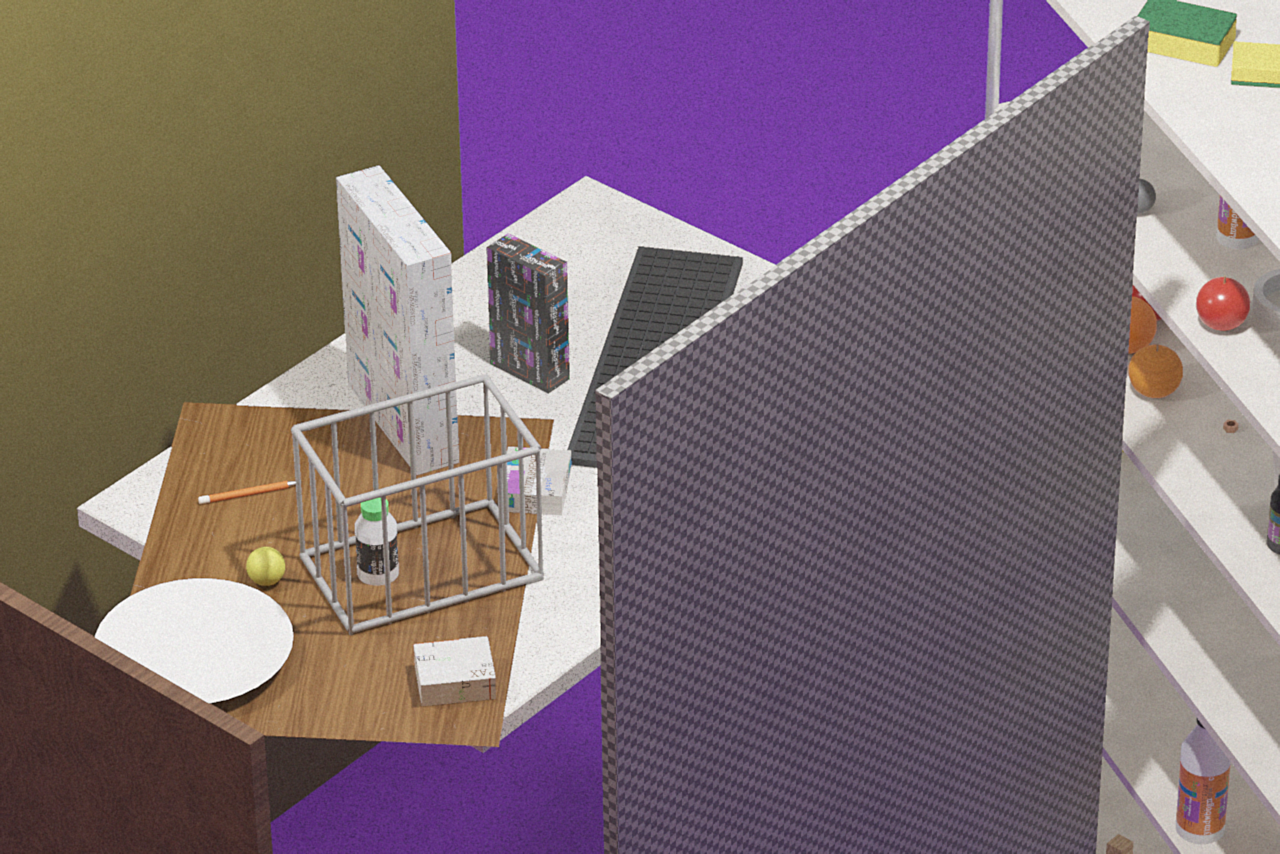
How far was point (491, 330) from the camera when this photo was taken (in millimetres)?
5551

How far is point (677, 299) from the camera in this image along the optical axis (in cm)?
565.9

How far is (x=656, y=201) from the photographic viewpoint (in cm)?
751.0

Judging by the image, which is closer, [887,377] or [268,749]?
[887,377]

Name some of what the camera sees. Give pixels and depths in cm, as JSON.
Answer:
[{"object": "plate", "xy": [202, 635], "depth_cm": 517.8}, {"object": "box", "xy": [528, 312], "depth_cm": 548.8}]

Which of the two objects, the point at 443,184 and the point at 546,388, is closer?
the point at 546,388

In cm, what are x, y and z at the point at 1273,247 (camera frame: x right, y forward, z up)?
(69.9, 521.9, 19.8)

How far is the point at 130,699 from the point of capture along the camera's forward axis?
15.791ft

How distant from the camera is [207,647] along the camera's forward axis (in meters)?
5.161

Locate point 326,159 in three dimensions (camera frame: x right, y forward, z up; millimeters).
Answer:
(-388, 5855, 331)

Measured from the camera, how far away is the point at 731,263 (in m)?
5.719

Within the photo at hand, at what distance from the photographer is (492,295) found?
5.519m

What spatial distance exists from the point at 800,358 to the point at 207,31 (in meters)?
1.060

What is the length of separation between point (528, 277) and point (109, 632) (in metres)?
0.669

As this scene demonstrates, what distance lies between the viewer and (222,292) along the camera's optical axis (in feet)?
19.018

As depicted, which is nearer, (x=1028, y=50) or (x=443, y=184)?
(x=443, y=184)

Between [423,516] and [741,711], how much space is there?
1.338 feet

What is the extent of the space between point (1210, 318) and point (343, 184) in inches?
39.90
